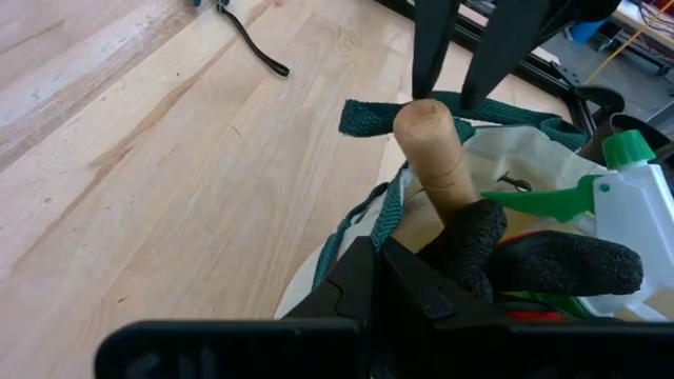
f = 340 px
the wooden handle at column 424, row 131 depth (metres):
0.098
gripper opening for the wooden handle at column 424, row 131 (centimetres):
1.6
